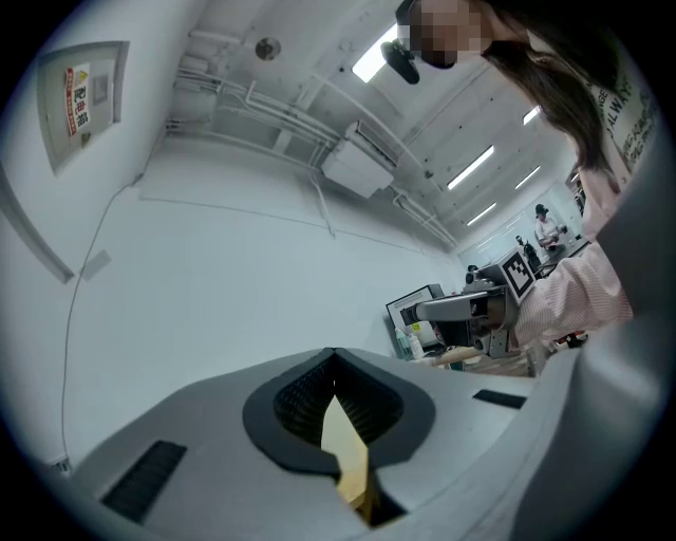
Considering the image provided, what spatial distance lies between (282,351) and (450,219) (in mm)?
6652

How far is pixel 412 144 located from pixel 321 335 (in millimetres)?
3691

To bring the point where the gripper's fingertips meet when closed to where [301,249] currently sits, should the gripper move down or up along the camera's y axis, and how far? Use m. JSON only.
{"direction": "up", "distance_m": 0.209}

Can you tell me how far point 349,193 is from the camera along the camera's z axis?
2516 mm

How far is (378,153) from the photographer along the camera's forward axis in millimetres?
1838

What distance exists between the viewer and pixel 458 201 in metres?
4.76

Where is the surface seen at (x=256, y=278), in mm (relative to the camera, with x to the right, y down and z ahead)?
(-497, 56, 908)

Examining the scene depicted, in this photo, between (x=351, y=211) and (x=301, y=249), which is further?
(x=351, y=211)

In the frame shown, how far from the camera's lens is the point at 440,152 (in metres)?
2.79

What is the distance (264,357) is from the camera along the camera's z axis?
28.08 inches

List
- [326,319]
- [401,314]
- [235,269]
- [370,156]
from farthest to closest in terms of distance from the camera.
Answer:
[370,156], [401,314], [326,319], [235,269]

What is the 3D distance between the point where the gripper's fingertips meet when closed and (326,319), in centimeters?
100.4

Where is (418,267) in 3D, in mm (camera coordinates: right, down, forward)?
(1490, -26, 2748)

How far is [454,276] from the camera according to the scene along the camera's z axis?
4.67 metres

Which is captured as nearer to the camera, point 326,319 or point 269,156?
point 326,319

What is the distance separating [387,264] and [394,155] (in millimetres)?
1593

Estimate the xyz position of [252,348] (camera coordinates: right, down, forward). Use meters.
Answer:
(-0.430, 0.401, 0.705)

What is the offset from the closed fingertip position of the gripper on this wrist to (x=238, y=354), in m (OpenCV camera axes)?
(-0.492, 0.362, 0.538)

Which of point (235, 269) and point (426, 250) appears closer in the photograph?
point (235, 269)

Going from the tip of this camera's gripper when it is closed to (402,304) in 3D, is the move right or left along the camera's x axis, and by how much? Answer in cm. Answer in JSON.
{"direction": "right", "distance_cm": 52.3}

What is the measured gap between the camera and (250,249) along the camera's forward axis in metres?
0.98

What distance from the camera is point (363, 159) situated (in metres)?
1.80

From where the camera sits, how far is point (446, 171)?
3.25m

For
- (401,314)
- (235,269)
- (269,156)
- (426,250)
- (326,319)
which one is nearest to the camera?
(235,269)

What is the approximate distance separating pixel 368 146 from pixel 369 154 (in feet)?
0.40

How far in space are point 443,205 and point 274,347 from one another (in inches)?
243.88

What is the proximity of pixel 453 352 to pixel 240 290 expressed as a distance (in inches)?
52.62
